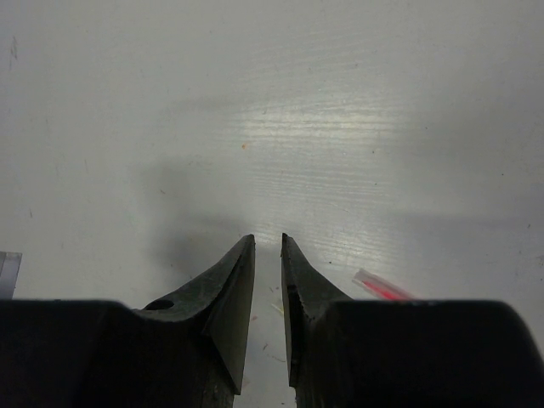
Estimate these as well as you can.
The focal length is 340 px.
Distance of the surface at (x=451, y=96) from the lens?
0.194 metres
Relative to the camera, is the surface at (x=337, y=124) nearer than the surface at (x=163, y=89)? (Y/N)
Y
camera to the surface at (x=21, y=328) distance pls
0.033 metres
Is the surface at (x=54, y=26) or the surface at (x=344, y=250) the nearer one?
the surface at (x=344, y=250)
What is the distance between the surface at (x=337, y=124) and the surface at (x=54, y=26), measured point to point?
0.352 metres
